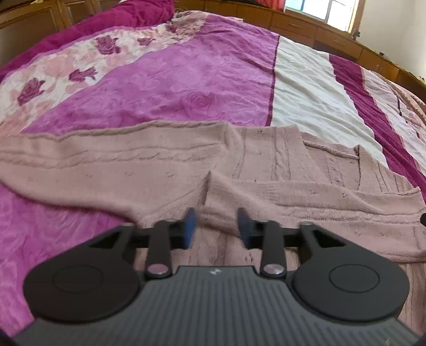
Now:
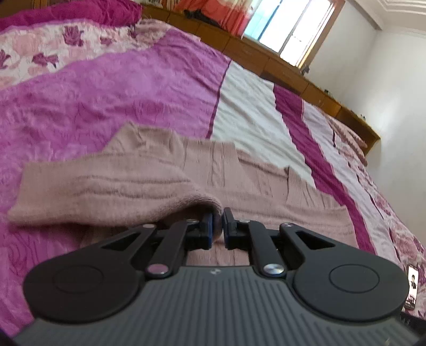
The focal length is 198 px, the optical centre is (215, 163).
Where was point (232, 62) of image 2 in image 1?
[280, 37]
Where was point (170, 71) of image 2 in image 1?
[218, 58]
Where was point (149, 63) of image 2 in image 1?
[194, 54]
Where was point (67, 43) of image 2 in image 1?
[103, 53]
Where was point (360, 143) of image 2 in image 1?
[424, 108]
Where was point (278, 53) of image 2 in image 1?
[325, 20]
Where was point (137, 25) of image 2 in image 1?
[174, 19]
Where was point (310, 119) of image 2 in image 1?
[372, 86]
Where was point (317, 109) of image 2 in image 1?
[377, 75]
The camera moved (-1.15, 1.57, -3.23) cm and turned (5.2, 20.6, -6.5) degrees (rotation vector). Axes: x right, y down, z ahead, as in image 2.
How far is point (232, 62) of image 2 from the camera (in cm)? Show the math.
In image 1: (280, 37)
Lens distortion: too large to triangulate
Estimated depth ≈ 103.6 cm
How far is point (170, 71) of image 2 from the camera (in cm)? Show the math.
In image 1: (218, 58)
Lens distortion: too large to triangulate
Estimated depth ≈ 62.4 cm
